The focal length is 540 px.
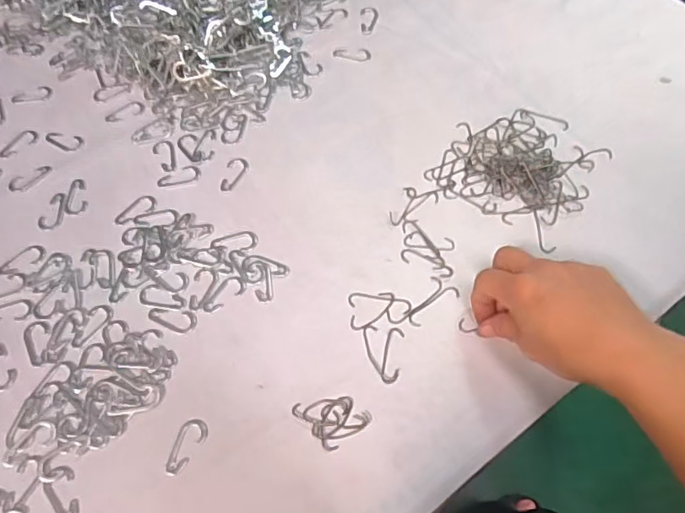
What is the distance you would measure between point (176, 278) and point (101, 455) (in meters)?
0.135

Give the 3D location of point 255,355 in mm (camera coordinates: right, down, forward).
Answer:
(-64, 72, 390)

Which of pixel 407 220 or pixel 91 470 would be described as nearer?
pixel 91 470

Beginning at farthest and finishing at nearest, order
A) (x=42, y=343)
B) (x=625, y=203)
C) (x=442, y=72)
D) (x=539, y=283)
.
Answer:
1. (x=442, y=72)
2. (x=625, y=203)
3. (x=42, y=343)
4. (x=539, y=283)

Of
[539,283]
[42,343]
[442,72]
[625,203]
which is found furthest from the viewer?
[442,72]

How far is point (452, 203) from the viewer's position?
1.480ft

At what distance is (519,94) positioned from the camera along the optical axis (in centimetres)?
50.3

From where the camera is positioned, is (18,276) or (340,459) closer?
(340,459)

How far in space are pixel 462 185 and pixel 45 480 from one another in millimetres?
378

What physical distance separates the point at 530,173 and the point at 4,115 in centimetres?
47.9

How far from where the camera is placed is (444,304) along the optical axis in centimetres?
40.9

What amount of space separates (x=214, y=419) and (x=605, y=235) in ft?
1.089

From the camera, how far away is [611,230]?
44.1 cm

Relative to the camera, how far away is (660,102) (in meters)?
0.505

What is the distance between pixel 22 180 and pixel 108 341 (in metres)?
0.181

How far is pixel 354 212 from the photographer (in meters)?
0.446

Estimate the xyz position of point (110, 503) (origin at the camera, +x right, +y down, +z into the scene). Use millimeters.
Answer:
(-148, 157, 338)

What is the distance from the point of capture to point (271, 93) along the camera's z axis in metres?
0.507

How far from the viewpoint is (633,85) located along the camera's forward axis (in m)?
0.512

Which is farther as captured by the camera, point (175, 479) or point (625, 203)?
point (625, 203)

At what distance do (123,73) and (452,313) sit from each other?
38.2 cm

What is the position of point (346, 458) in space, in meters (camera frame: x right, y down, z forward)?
(0.003, 0.132, 0.353)

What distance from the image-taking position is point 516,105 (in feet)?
1.634
